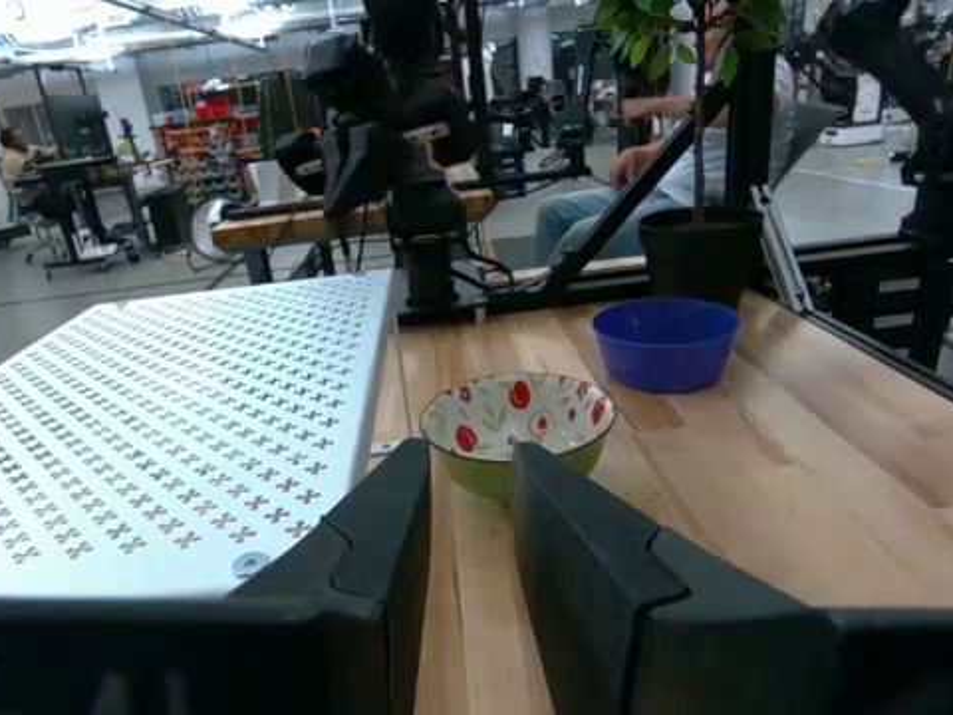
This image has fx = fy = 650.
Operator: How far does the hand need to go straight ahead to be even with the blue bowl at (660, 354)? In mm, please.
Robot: 351
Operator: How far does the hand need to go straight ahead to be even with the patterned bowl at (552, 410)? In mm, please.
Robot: 302
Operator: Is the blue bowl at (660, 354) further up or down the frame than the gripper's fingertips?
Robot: up
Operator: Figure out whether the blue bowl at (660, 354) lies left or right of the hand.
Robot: right
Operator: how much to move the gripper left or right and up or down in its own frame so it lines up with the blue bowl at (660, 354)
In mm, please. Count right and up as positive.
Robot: (162, -100)
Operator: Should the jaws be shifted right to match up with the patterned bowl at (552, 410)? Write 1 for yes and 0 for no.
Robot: 1
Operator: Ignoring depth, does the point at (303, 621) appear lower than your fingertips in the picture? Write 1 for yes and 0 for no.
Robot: 1
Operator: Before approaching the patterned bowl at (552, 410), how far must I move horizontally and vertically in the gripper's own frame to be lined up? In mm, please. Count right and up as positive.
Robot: (76, -123)
